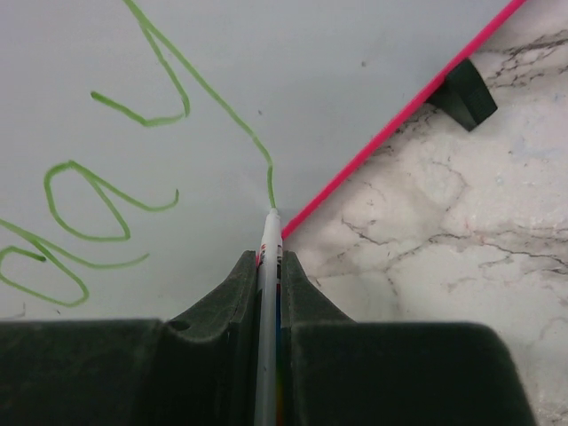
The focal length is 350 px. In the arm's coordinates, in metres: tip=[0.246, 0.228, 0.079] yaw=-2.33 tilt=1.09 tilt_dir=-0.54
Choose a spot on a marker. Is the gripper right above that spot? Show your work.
Marker: pixel (271, 243)
Going straight down, the gripper lands at: (320, 265)
Error right in the image ≈ 0.001 m
Error up in the image ≈ 0.008 m
Image right, in the arm's axes = (cos(yaw), sin(yaw)) = (cos(-2.33), sin(-2.33)) = (-0.688, -0.725)
Image up, in the arm's axes = (-sin(yaw), cos(yaw)) = (0.725, -0.688)
Move = error right * image right + error up * image up = 0.001 * (-0.688, -0.725) + 0.008 * (0.725, -0.688) = (0.005, -0.006) m
Target = tip + move = (0.246, 0.228) + (0.005, -0.006) = (0.251, 0.222) m
Distance to move = sqrt(0.005^2 + (-0.006)^2) = 0.008 m
Lined up (within 0.02 m)? 0.008 < 0.02, so yes
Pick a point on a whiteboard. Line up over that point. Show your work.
Whiteboard: pixel (129, 213)
Going straight down, the gripper lands at: (320, 265)
Error right in the image ≈ -0.072 m
Error up in the image ≈ 0.025 m
Image right, in the arm's axes = (cos(yaw), sin(yaw)) = (cos(-2.33), sin(-2.33)) = (-0.688, -0.725)
Image up, in the arm's axes = (-sin(yaw), cos(yaw)) = (0.725, -0.688)
Move = error right * image right + error up * image up = -0.072 * (-0.688, -0.725) + 0.025 * (0.725, -0.688) = (0.068, 0.035) m
Target = tip + move = (0.246, 0.228) + (0.068, 0.035) = (0.314, 0.263) m
Distance to move = sqrt(0.068^2 + 0.035^2) = 0.076 m
Lined up before moving (within 0.02 m)? 0.076 >= 0.02, so no
